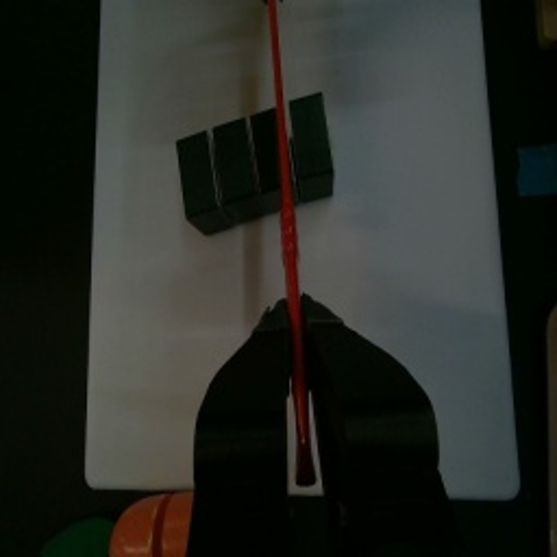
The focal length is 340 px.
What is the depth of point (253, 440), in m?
0.07
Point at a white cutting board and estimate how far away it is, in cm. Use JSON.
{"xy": [405, 249], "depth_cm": 21.8}
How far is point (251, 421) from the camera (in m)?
0.07
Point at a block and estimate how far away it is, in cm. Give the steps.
Pixel: (201, 207)
Opposite edges: (183, 189), (214, 181)
Size in pixels = √((214 - 183)² + (189 - 181)²) = 32 px
Physical size ≈ 2.0 cm
Distance = focal length × physical size / size in pixels = 340 × 2.0 / 32 = 21.2 cm
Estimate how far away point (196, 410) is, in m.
0.23
